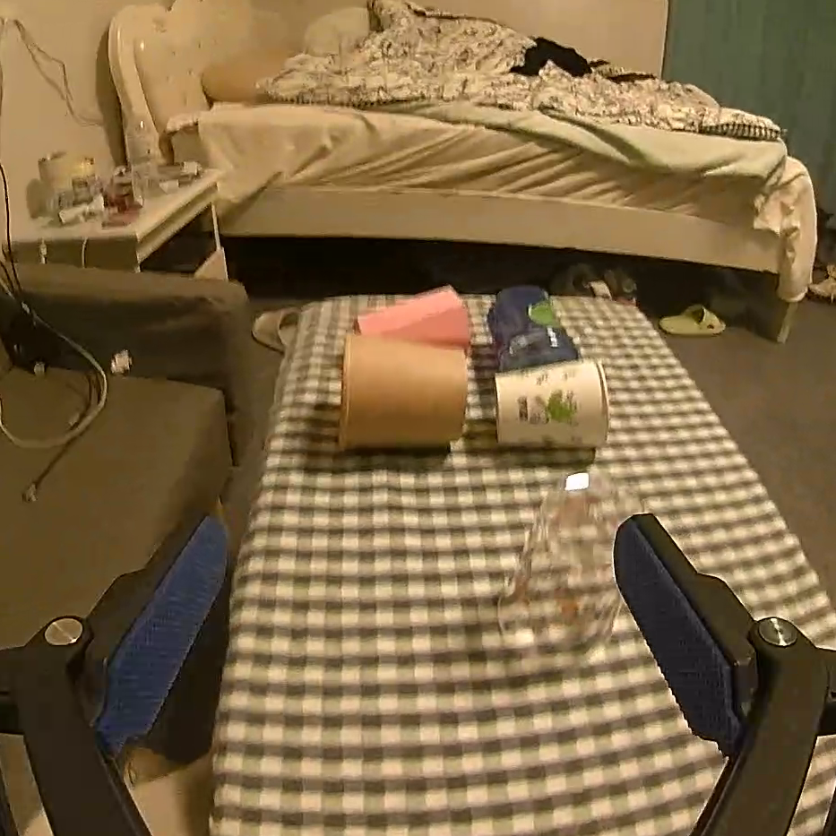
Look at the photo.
**Would a 200 mm gap between the fingers be wide enough for the brown paper cup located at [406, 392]? Answer yes or no.**
yes

**The checked cloth located at [406, 765] doesn't move. Which direction in the frame, up or down, does the brown paper cup have to travel to reach it?**
down

**To place the pink box located at [436, 316] at the checked cloth located at [406, 765], would a person move it down or up in the picture?**
down

